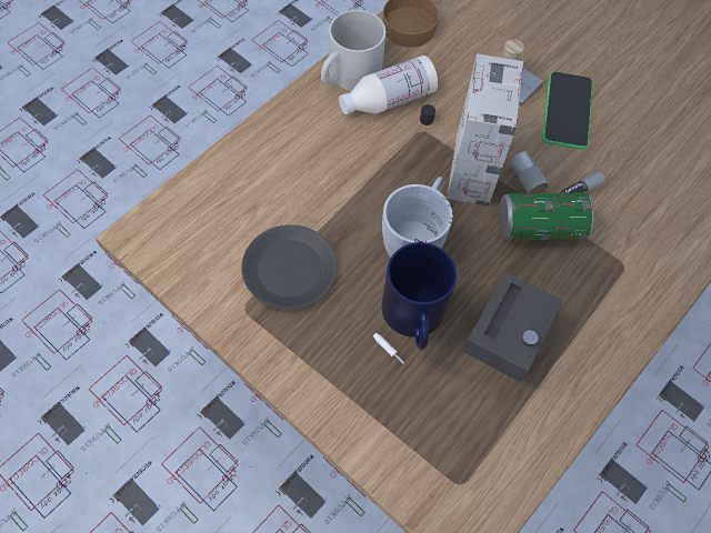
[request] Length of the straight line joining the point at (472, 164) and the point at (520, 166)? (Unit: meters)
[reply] 0.119
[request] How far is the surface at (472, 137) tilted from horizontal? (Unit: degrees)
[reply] 90
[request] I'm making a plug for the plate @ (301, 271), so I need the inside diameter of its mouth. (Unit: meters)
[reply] 0.130
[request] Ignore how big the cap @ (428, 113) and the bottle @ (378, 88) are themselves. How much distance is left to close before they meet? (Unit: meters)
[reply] 0.019
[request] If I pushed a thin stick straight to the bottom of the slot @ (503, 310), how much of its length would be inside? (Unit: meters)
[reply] 0.009
